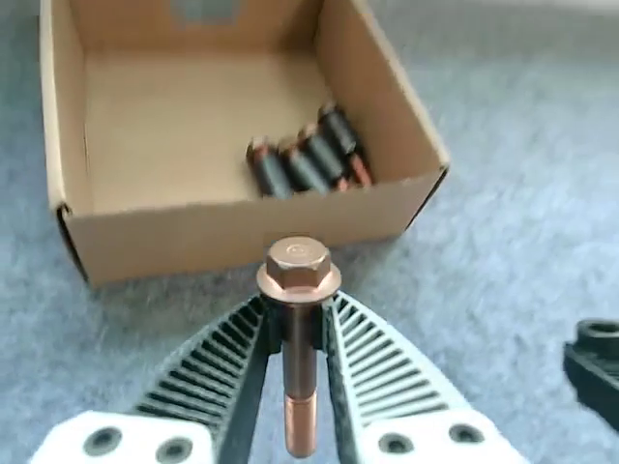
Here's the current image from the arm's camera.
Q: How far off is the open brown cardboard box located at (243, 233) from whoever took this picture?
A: 20.3 centimetres
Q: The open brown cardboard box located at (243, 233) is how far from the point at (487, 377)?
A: 15.2 centimetres
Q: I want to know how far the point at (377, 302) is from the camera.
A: 24.3 centimetres
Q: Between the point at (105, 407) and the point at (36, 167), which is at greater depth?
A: The point at (36, 167)
